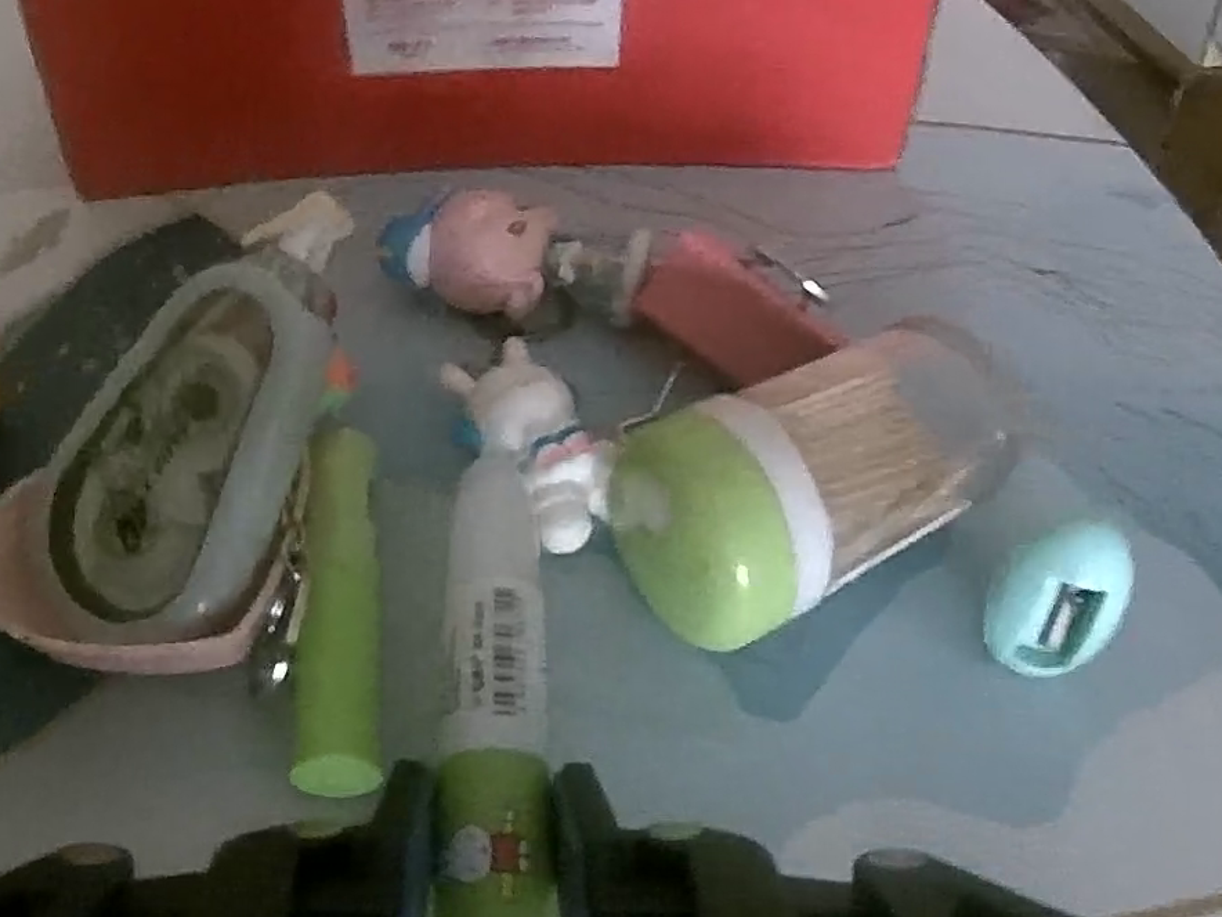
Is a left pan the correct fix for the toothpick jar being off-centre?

no

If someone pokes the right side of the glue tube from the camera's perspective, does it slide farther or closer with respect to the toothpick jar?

farther

